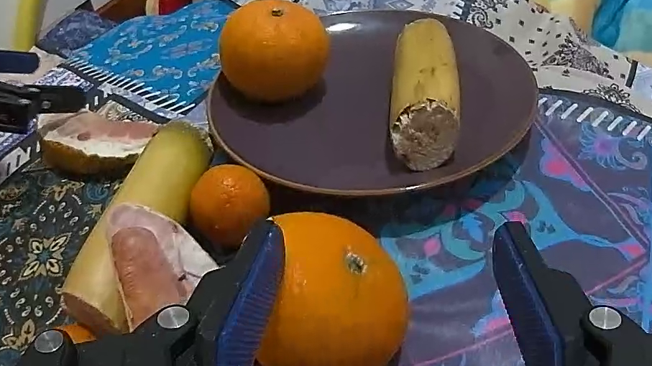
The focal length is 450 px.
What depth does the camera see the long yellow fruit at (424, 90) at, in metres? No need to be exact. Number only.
0.21
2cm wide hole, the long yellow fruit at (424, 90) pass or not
no
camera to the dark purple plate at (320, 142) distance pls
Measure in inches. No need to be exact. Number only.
10
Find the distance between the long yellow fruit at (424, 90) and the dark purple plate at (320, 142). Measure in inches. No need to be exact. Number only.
3
